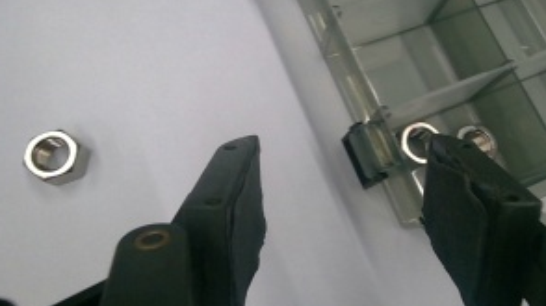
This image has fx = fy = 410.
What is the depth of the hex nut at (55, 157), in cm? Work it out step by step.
Real span ≈ 2.4 cm
Opposite edges: (32, 141), (80, 176)
Apparent span = sqrt((80 - 32)^2 + (176 - 141)^2) = 59 px
Distance = focal length * real span / apparent span = 410 * 2.4 / 59 = 16.7 cm
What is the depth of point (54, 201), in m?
0.175
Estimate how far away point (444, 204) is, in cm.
8.7
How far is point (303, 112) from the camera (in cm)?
19.9
